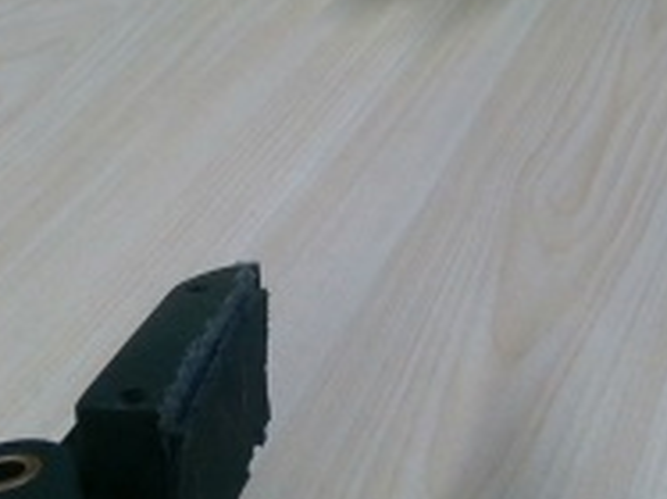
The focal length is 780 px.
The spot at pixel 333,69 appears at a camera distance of 9.7 inches.
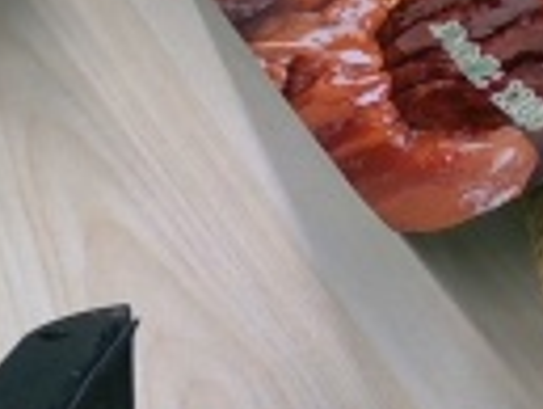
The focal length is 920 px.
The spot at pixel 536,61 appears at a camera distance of 7.1 inches.
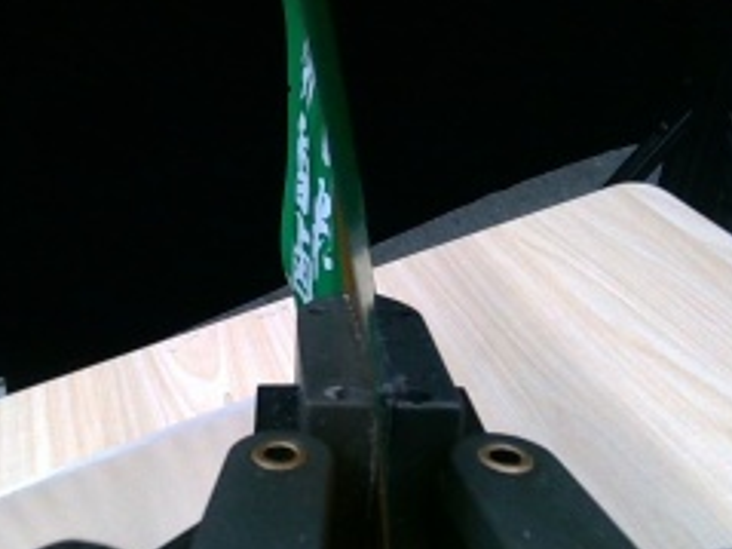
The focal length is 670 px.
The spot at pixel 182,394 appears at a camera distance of 15.7 inches.
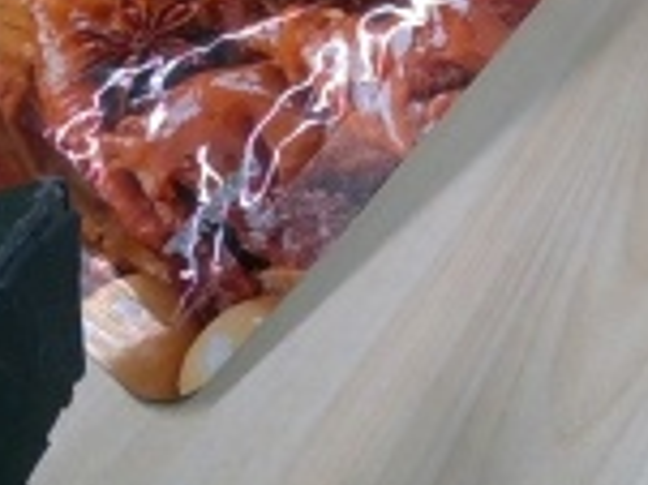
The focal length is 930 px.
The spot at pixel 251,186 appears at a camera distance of 7.2 inches.
